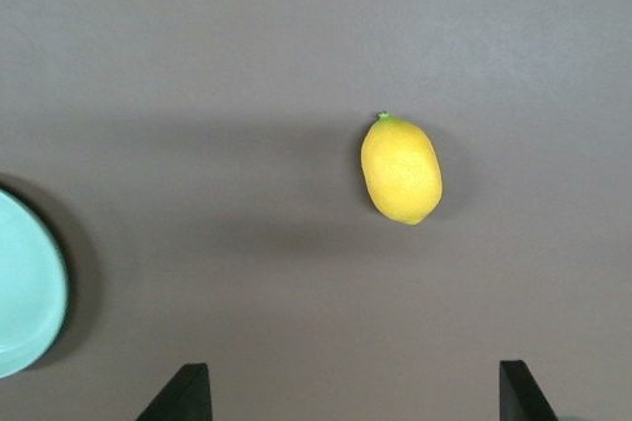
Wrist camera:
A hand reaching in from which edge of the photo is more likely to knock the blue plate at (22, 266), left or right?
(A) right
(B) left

B

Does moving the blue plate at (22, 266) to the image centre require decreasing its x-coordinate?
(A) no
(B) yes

A

